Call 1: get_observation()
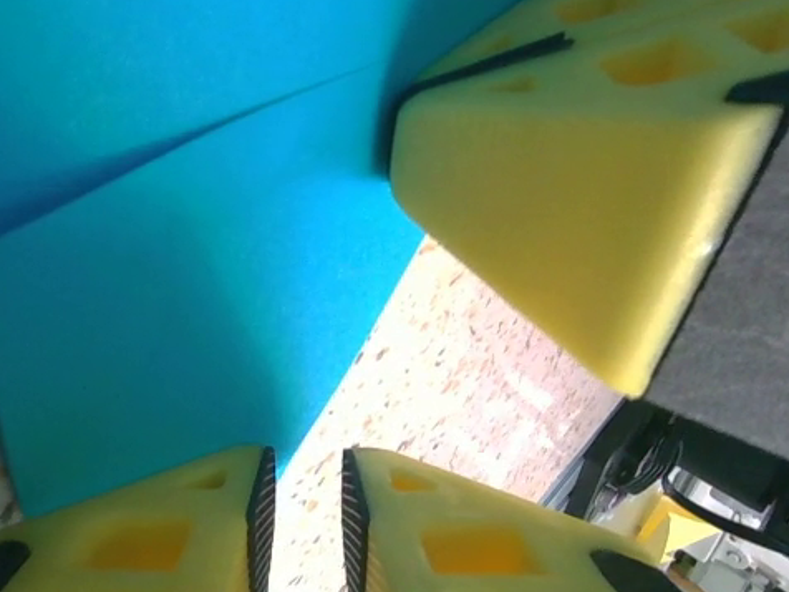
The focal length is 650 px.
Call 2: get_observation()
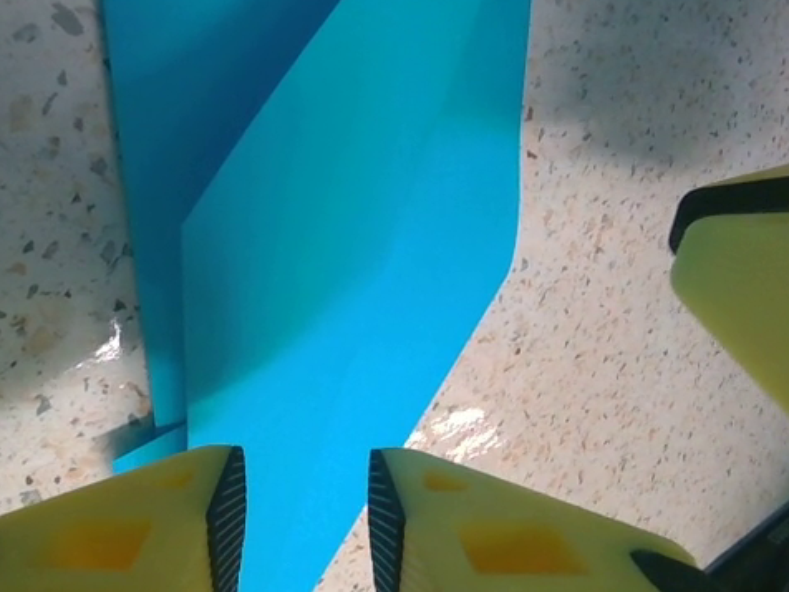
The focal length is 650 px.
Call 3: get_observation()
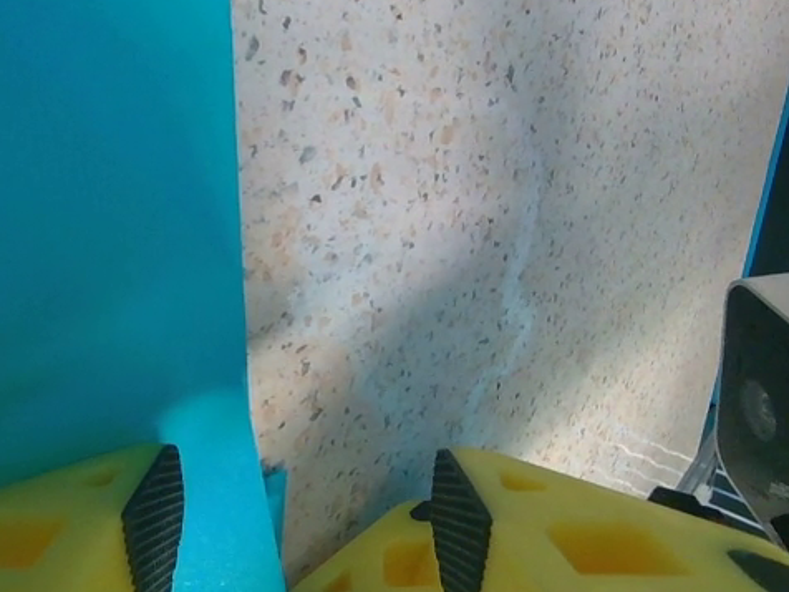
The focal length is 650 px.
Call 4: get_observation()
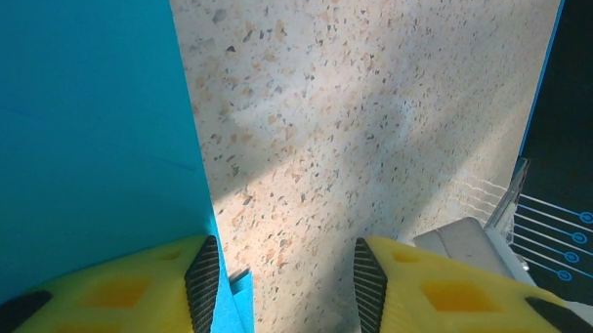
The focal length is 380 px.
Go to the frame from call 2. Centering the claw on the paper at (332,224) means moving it 0.2 inches right and 0.7 inches up.
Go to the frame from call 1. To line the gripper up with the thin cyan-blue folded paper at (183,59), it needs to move 0.5 inches left.
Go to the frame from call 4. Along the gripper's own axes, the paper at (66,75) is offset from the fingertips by 1.4 inches left, 2.0 inches up and 0.5 inches back.
